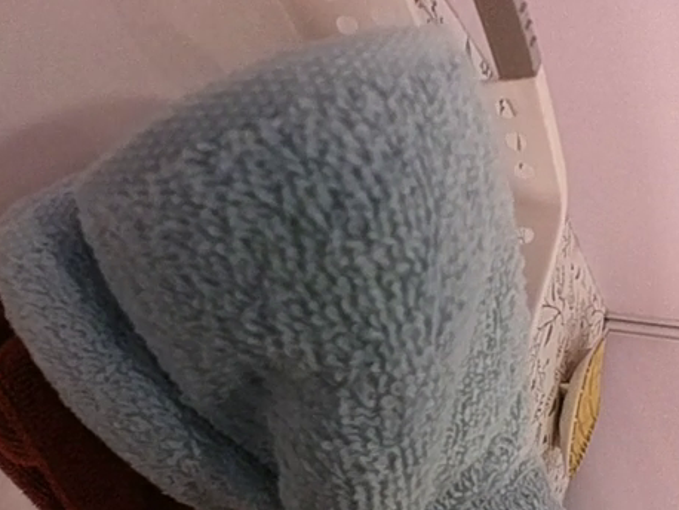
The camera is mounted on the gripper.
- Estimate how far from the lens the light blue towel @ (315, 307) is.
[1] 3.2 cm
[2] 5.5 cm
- 2
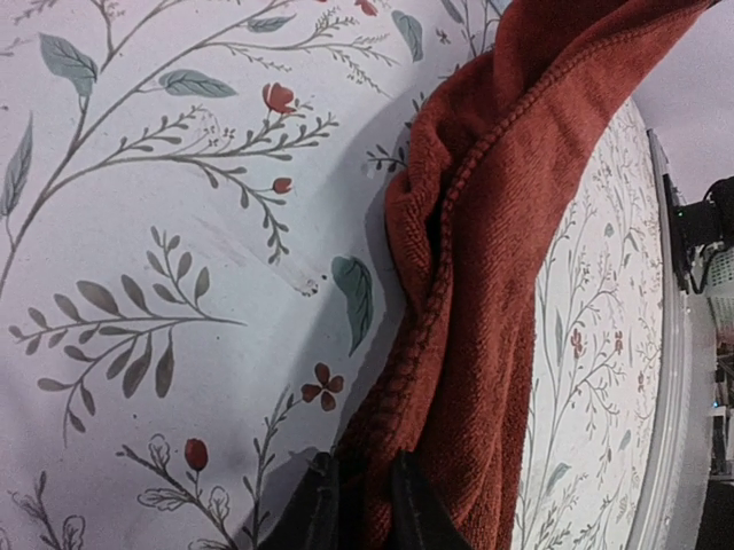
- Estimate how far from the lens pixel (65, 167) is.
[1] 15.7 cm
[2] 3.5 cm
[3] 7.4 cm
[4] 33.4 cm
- 3
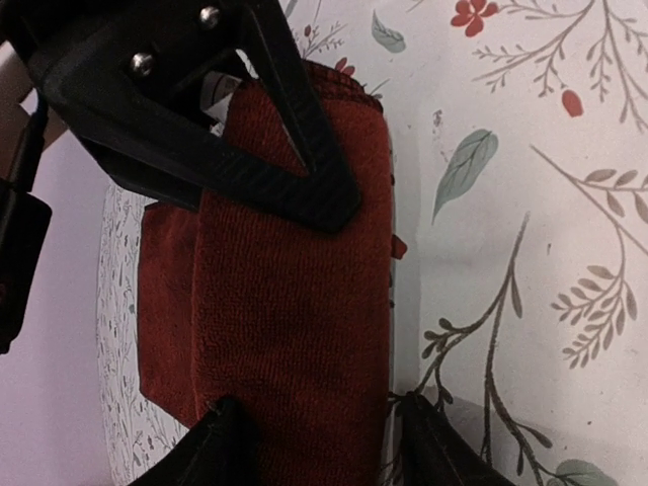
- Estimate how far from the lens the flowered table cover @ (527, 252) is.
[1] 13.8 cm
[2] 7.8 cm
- 2
